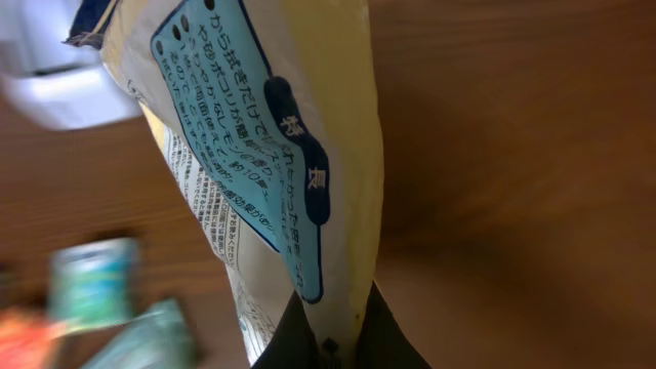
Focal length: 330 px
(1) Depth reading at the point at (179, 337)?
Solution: 11 inches
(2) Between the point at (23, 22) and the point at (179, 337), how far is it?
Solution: 13 inches
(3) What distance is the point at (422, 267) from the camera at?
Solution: 12 inches
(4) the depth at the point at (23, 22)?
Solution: 12 inches
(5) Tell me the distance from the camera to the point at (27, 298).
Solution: 12 inches
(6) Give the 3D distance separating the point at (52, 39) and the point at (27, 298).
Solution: 10 inches
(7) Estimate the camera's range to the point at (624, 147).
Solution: 14 inches
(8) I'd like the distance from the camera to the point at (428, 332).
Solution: 12 inches
